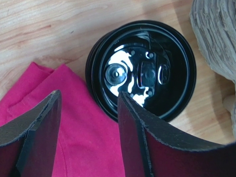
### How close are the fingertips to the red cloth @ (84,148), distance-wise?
About 9 cm.

